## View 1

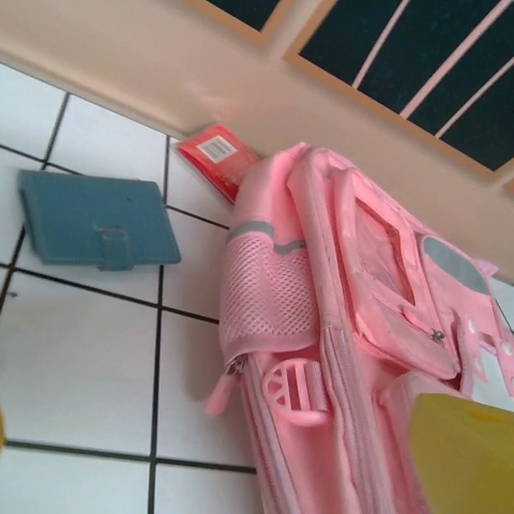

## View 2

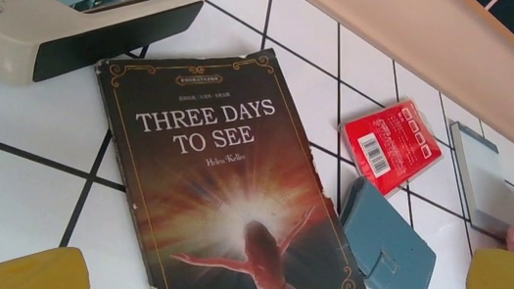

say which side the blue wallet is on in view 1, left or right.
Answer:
left
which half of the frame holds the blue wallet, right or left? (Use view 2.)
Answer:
right
